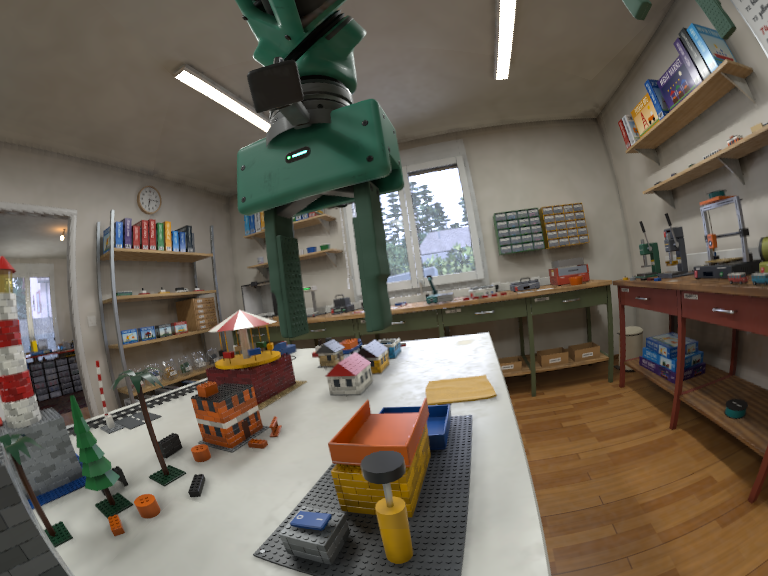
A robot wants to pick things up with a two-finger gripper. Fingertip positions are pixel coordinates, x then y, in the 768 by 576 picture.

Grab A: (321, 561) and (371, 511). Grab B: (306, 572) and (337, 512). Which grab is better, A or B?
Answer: B

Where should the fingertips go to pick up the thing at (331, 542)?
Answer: [[311, 566], [350, 518]]

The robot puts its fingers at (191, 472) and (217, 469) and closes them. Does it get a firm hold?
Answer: No

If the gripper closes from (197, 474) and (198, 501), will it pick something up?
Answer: Yes

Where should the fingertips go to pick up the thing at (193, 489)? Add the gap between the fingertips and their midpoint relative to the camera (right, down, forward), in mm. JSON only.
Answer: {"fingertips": [[186, 487], [210, 485]], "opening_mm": 38, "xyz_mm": [-257, 275, 306]}

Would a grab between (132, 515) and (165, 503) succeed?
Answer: Yes

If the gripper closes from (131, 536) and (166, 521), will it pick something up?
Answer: No

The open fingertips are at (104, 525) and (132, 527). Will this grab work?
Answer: Yes

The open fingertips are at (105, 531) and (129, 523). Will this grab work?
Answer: Yes

